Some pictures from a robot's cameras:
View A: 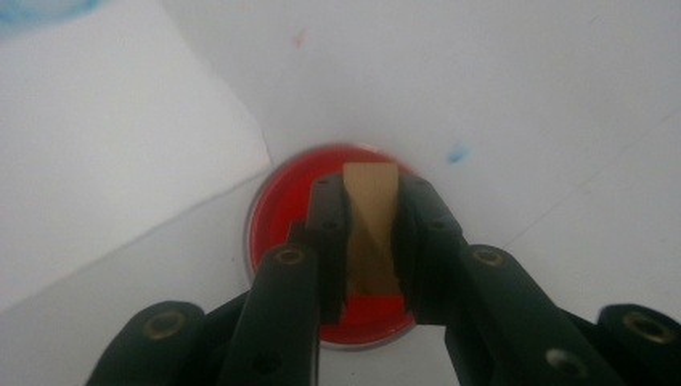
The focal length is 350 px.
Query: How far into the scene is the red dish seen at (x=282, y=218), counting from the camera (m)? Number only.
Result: 0.134
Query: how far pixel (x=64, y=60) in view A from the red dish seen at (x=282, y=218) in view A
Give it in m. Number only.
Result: 0.123
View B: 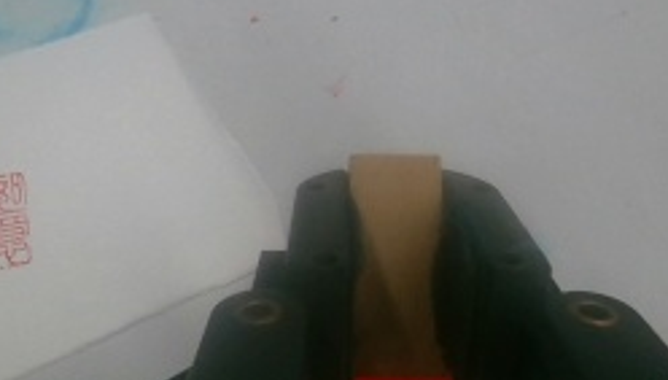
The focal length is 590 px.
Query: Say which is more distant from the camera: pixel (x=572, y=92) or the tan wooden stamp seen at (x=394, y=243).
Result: pixel (x=572, y=92)
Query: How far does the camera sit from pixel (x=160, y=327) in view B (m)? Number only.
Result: 0.178
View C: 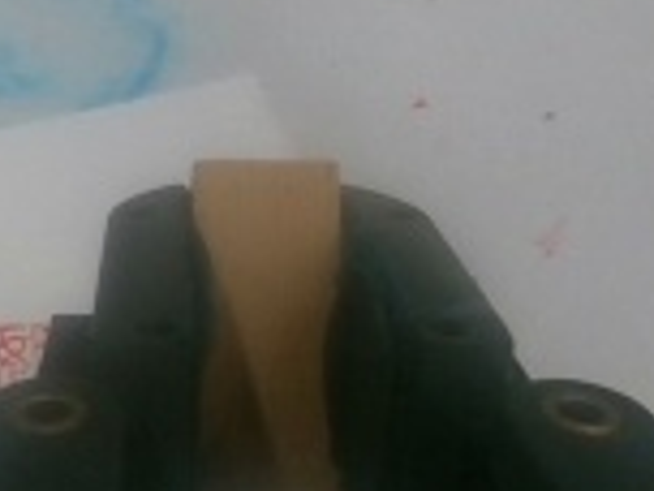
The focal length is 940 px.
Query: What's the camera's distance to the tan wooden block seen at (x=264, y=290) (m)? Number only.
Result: 0.098
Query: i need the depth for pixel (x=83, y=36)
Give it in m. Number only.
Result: 0.212
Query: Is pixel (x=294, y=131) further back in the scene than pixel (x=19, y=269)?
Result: yes
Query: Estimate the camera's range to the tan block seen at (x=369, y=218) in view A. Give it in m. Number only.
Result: 0.097
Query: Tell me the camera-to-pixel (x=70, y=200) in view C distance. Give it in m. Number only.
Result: 0.194
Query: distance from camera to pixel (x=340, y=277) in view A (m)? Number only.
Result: 0.079
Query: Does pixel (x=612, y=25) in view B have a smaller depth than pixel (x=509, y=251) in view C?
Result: no
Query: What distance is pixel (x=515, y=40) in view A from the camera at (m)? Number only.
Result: 0.193
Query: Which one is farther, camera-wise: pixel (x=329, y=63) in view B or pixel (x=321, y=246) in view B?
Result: pixel (x=329, y=63) in view B
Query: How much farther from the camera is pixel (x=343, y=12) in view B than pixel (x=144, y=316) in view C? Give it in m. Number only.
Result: 0.162
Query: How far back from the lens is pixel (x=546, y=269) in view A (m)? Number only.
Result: 0.158
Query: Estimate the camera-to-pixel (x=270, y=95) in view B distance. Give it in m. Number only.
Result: 0.220
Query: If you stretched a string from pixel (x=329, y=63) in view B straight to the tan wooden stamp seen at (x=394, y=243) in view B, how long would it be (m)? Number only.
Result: 0.147
